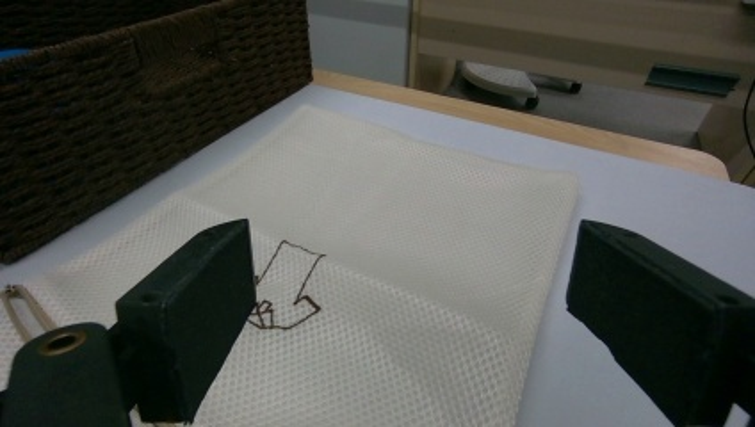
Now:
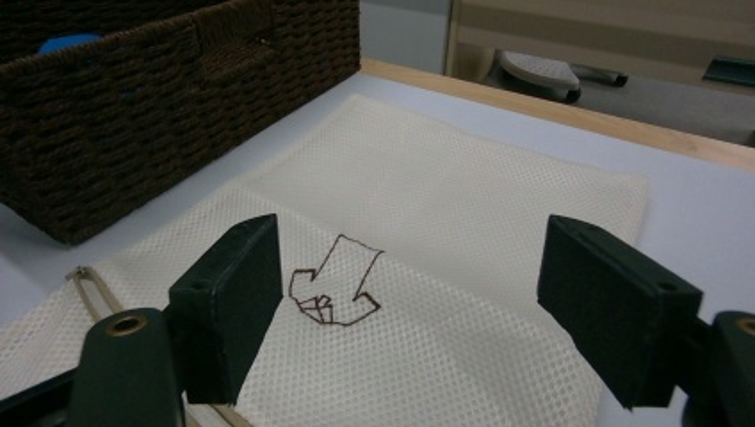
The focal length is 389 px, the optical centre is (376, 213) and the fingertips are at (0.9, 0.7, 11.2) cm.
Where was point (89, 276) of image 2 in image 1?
[20, 294]
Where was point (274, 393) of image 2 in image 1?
[210, 399]
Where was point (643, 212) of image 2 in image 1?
[574, 207]
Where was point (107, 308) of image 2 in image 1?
[39, 326]
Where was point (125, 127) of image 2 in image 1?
[60, 141]
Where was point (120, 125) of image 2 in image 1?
[54, 139]
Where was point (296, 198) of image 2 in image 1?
[242, 207]
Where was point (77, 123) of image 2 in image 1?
[5, 138]
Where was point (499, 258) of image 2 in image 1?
[438, 257]
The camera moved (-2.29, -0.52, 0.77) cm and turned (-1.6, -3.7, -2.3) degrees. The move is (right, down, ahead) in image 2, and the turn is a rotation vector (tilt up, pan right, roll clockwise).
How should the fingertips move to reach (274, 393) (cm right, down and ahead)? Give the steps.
In image 1: (210, 399)
Lens distortion: small
With the camera's turn undone = (210, 399) rotated by (1.6, 3.7, 2.3) degrees = (234, 375)
Shift in x = 234 - 274 = -40 px
Pixels from centre = 234 - 376 = -142 px
Depth = (focal length · move right - pixels from centre · move ahead) / shift = (389 · (-2.29) - (-142) · 0.77) / (-40) = (-890.81 - (-109.34)) / (-40) = -781.47 / (-40) = 19.5 cm
Right of the camera = (x - centre x) · depth / focal length = (274 - 376) · 19.5 / 389 = -5.1 cm
Down from the camera = (y - centre y) · depth / focal length = (393 - 213) · 19.5 / 389 = 9.0 cm
Offset = (right, down, depth) - fingertips = (-5.1, 9.0, 19.5) - (0.9, 0.7, 11.2) = (-6.0, 8.3, 8.3) cm
Between the fingers? no
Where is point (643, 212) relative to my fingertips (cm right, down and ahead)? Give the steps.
In image 1: (574, 207)
Lens distortion: small
With the camera's turn undone = (574, 207) rotated by (1.6, 3.7, 2.3) degrees = (607, 204)
Shift in x = 607 - 643 = -36 px
Pixels from centre = 607 - 376 = 231 px
Depth = (focal length · move right - pixels from centre · move ahead) / shift = (389 · (-2.29) - 231 · 0.77) / (-36) = (-890.81 - 177.87) / (-36) = -1068.68 / (-36) = 29.7 cm
Right of the camera ≈ 20.6 cm
Down from the camera ≈ 0.0 cm
Offset = (right, down, depth) - fingertips = (20.6, 0.0, 29.7) - (0.9, 0.7, 11.2) = (19.7, -0.7, 18.5) cm
Between the fingers? no
